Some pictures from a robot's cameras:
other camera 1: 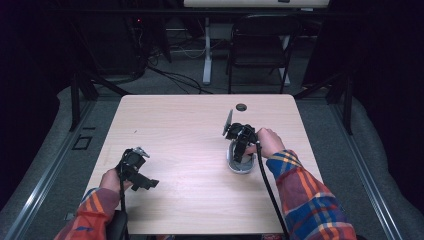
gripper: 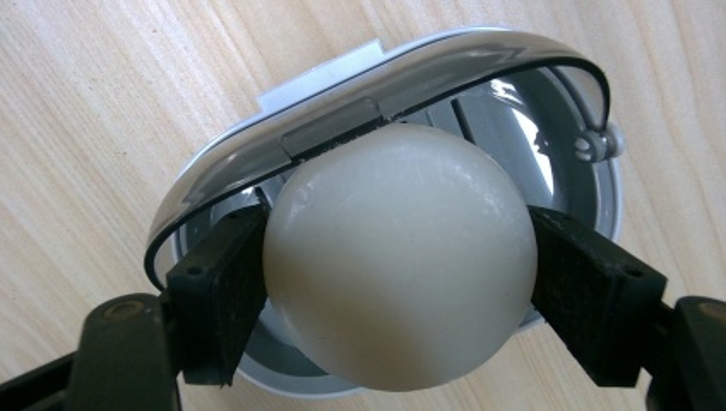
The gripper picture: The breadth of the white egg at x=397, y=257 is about 6.0 cm.
